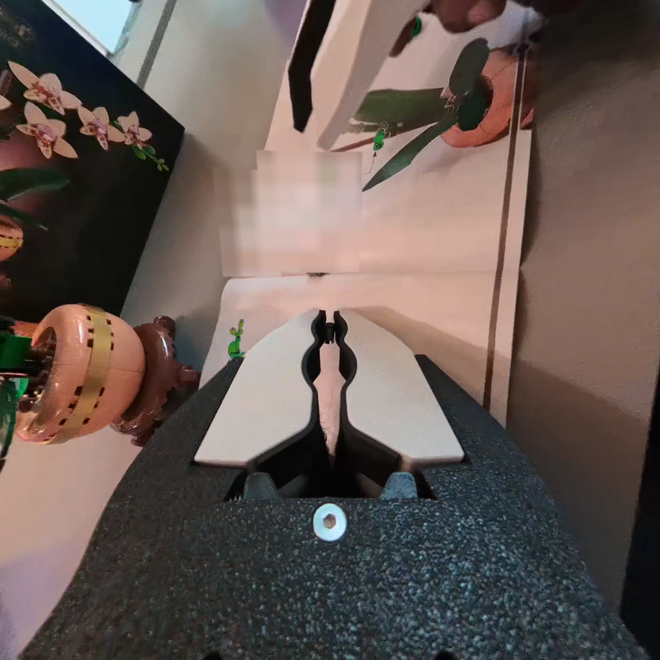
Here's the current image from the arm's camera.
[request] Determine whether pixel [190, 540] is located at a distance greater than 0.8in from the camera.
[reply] Yes.
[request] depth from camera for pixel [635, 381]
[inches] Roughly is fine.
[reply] 3in.
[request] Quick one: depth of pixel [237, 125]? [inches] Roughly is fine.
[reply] 10in.
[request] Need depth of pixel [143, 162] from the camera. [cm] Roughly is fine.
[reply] 27cm.
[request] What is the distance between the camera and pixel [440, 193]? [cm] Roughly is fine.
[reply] 14cm.
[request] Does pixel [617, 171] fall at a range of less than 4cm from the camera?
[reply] No.
